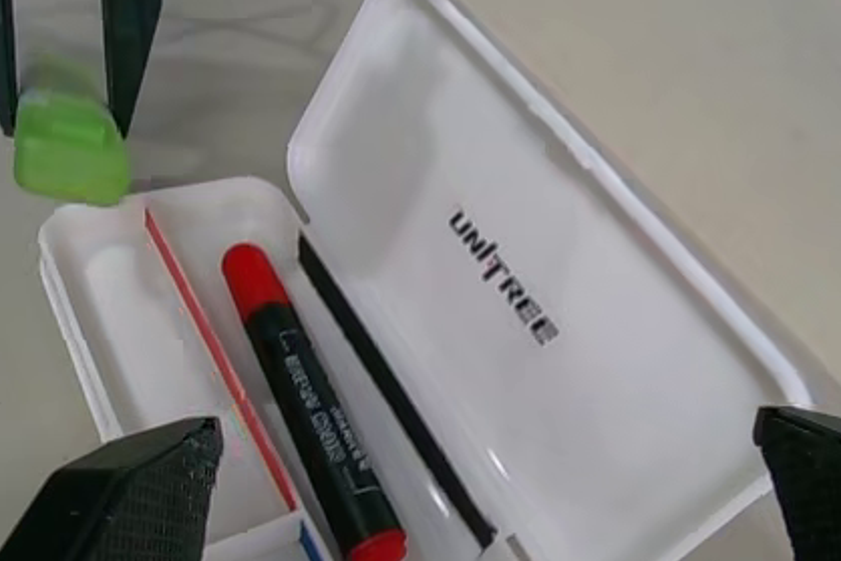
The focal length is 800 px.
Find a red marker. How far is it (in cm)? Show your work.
Pixel: (312, 405)
Opposite edges: (283, 421), (336, 396)
Size in the image = √((336 − 283)² + (421 − 396)²) = 59 px
Actual size ≈ 1.8 cm
Distance from the camera = focal length × actual size ÷ size in the image = 800 × 1.8 ÷ 59 = 24.4 cm
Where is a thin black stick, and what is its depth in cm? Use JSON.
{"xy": [395, 393], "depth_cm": 26.2}
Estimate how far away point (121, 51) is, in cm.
22.8
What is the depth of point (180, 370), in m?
0.25
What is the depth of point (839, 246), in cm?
38.9
